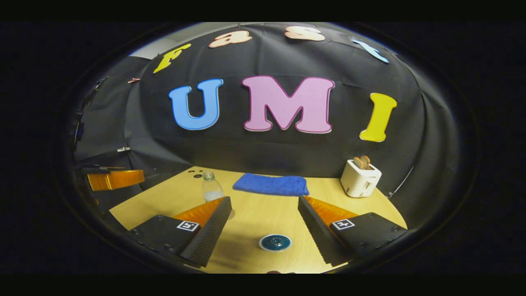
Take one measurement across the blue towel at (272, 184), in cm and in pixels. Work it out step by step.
Real span ≈ 36.0 cm
Edges: (235, 182), (306, 186)
Span in pixels = √((306 - 235)² + (186 - 182)²) = 71 px
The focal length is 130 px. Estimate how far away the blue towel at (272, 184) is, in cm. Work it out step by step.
Distance from the camera = focal length × real span / span in pixels = 130 × 36.0 / 71 = 65.9 cm
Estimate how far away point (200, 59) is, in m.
0.52
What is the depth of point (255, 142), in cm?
64.6
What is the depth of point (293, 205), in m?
0.50
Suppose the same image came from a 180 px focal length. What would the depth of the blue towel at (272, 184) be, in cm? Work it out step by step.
Distance from the camera = focal length × real span / span in pixels = 180 × 36.0 / 71 = 91.3 cm
